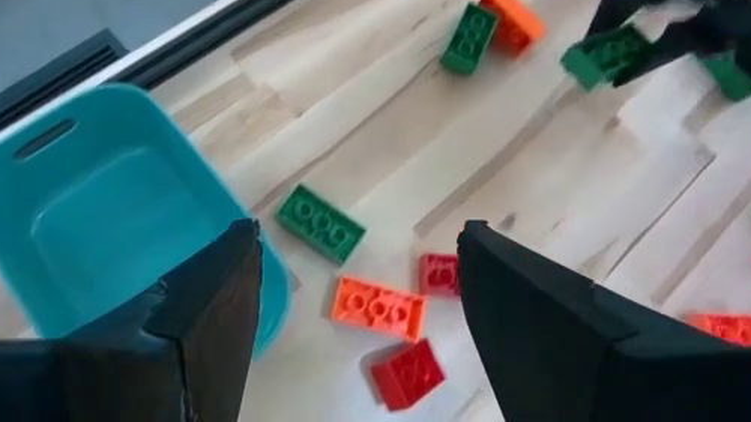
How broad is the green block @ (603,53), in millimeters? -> 31 mm
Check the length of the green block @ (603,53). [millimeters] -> 53 mm
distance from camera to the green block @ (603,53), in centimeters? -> 34.2 cm
